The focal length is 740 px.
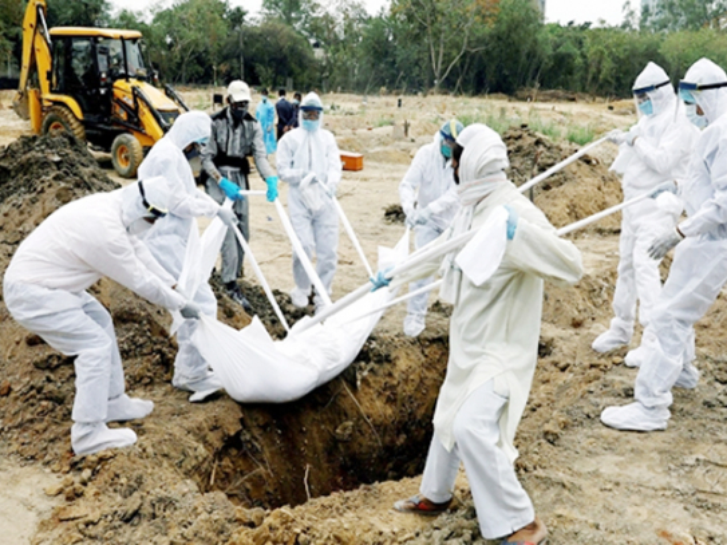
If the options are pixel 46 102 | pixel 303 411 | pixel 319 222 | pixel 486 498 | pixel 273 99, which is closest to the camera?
pixel 486 498

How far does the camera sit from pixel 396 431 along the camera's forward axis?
18.6 feet

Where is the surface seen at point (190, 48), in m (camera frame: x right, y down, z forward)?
(-8.10, -10.52, 35.41)

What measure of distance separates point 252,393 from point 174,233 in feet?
4.35

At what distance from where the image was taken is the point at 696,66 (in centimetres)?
437

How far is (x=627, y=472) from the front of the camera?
3.89 metres

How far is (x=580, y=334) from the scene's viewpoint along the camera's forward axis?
21.0 ft

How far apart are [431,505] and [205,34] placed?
37174mm

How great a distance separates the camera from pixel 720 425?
4335 mm

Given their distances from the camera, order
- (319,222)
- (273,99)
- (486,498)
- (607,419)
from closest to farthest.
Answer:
(486,498) → (607,419) → (319,222) → (273,99)

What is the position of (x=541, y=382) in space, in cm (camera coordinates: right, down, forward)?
(133, 82, 549)

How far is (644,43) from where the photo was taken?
42356 millimetres

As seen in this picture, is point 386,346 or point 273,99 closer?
point 386,346

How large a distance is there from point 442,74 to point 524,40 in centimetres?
480

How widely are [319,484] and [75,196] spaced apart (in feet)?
10.9

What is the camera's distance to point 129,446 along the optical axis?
412 cm

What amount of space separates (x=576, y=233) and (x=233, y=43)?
31706 millimetres

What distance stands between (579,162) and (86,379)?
1024cm

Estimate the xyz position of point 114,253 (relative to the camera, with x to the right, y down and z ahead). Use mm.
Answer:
(-1283, -97, 3907)

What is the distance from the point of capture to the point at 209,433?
15.0ft

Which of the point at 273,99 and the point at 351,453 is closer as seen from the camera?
the point at 351,453

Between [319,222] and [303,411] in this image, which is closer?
[303,411]

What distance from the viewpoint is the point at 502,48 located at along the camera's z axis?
4028 cm
